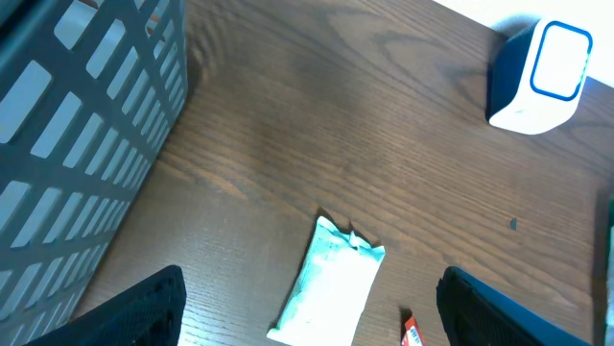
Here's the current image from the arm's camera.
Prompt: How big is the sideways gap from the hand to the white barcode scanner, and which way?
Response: It's 27.8 cm right.

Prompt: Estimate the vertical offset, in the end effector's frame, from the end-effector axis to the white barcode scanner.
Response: Moving 3.4 cm up aligns it.

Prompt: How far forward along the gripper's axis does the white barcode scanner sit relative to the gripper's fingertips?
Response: Looks like 32.0 cm.

